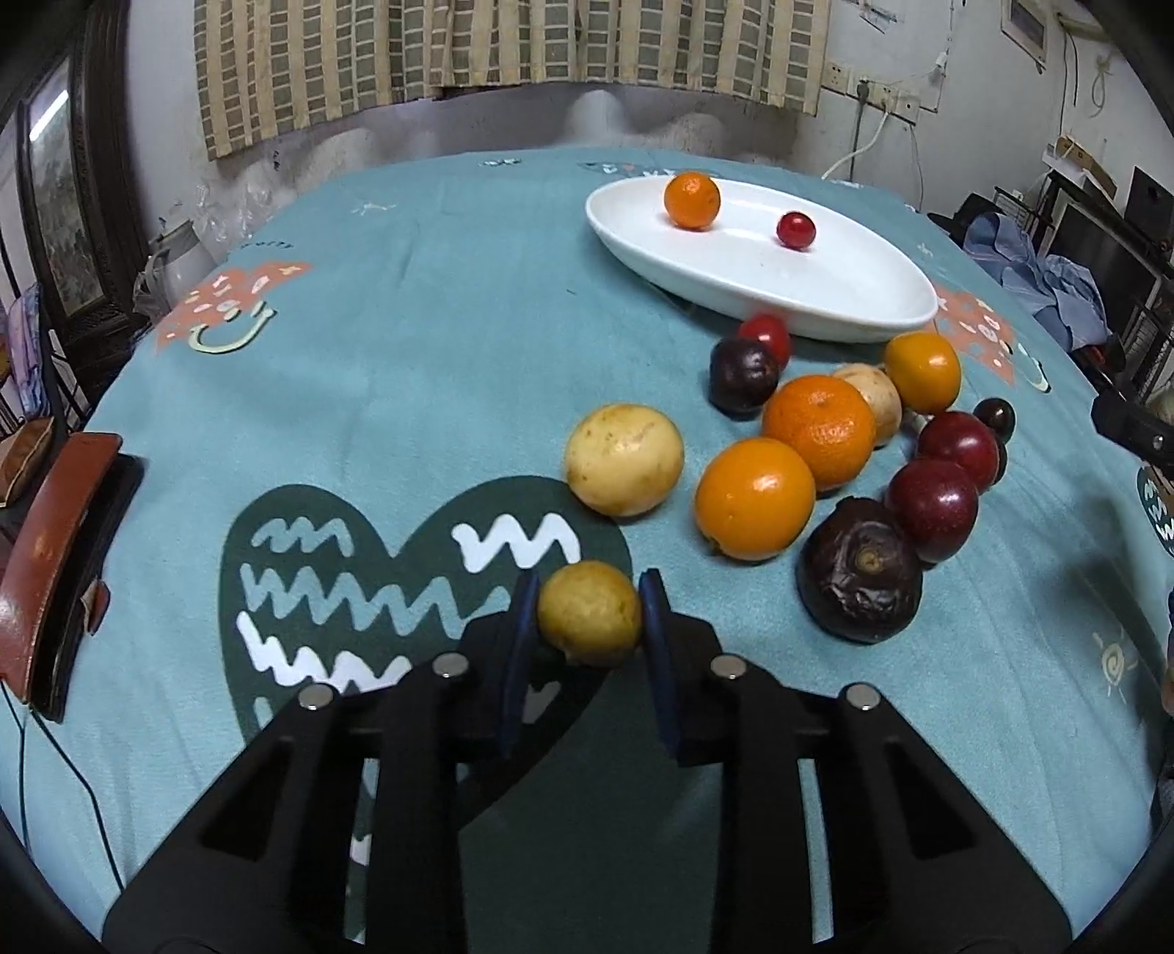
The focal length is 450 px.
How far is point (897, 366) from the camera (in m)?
0.165
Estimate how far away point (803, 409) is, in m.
0.145
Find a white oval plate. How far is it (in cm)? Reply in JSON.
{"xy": [844, 293], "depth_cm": 26.2}
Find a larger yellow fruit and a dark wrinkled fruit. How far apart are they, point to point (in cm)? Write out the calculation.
Larger yellow fruit: at (624, 459), depth ≈ 13.4 cm
Dark wrinkled fruit: at (858, 581), depth ≈ 11.6 cm
Offset in the image plane ≈ 8.1 cm
Depth offset = 13.4 - 11.6 = 1.8 cm
Straight-line distance = √(offset in the image plane² + depth offset²) = √(8.1² + 1.8²) = 8.3 cm
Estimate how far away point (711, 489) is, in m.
0.132
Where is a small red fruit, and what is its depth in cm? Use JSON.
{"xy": [796, 230], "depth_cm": 28.9}
